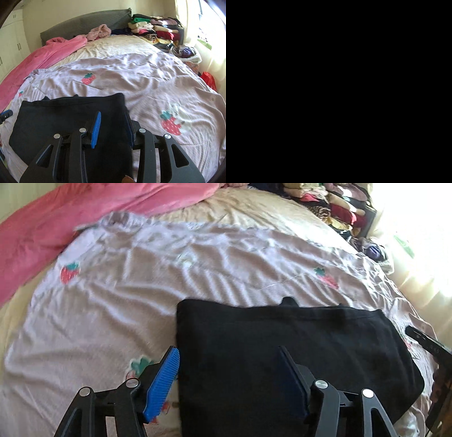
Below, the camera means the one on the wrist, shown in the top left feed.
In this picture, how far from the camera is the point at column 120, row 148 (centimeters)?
Approx. 12.7 cm
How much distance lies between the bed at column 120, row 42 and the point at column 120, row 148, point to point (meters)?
Approx. 0.959 m
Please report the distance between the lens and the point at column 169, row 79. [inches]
Approx. 9.4 in
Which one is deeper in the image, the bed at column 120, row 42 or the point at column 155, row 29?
The point at column 155, row 29
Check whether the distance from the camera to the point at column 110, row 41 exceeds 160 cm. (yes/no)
No
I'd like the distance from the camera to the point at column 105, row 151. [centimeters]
Approx. 12.5 cm
